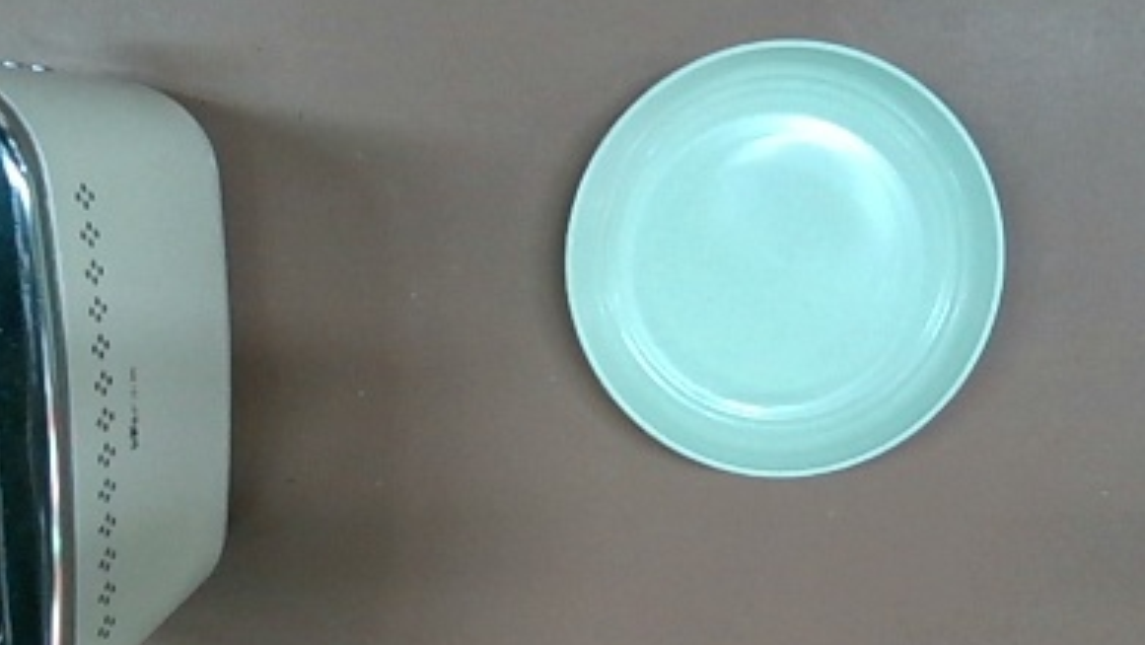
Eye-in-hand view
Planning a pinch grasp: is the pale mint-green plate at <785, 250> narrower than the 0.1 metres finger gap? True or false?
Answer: false
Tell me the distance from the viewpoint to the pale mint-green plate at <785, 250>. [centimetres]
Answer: 54 centimetres
